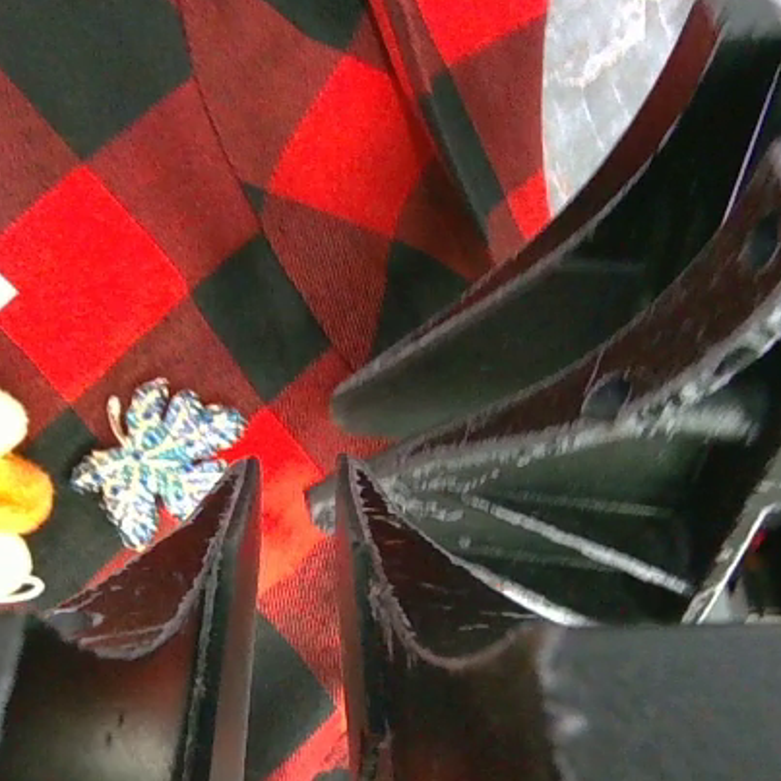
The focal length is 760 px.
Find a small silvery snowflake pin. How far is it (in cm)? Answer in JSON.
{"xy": [163, 460], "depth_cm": 18.1}
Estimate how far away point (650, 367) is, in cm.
11.1
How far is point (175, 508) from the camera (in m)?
0.18
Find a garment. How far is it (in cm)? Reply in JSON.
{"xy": [231, 144], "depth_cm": 17.6}
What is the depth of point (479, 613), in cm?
7.8
